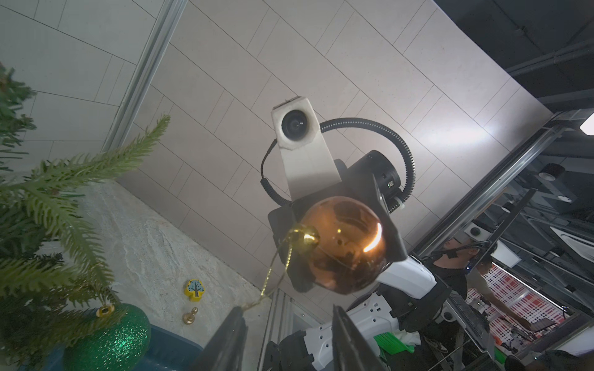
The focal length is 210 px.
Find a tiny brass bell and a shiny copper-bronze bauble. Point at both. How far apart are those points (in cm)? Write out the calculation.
Tiny brass bell: pixel (188, 317), depth ≈ 47.8 cm
Shiny copper-bronze bauble: pixel (347, 258), depth ≈ 9.8 cm
Gap in the image plane ≈ 35.0 cm
Depth gap = 47.8 - 9.8 = 38.0 cm
Total distance = sqrt(gap in the image plane^2 + depth gap^2) = sqrt(35.0^2 + 38.0^2) = 51.7 cm
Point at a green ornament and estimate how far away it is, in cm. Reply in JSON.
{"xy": [116, 347], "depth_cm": 16.2}
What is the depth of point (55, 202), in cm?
13.3
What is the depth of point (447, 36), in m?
0.564
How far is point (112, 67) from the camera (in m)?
0.535
